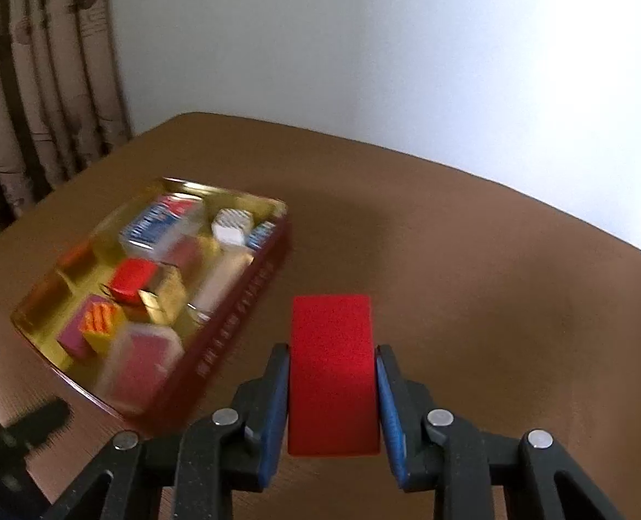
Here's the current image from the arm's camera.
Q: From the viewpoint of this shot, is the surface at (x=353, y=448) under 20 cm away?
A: yes
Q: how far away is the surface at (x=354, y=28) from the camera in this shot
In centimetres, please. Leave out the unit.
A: 41.3
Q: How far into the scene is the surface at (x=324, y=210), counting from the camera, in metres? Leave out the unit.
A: 0.382
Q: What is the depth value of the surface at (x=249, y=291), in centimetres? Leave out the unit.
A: 26.4
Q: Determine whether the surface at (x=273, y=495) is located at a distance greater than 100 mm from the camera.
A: yes
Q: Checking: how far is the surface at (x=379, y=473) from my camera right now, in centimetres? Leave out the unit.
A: 18.2
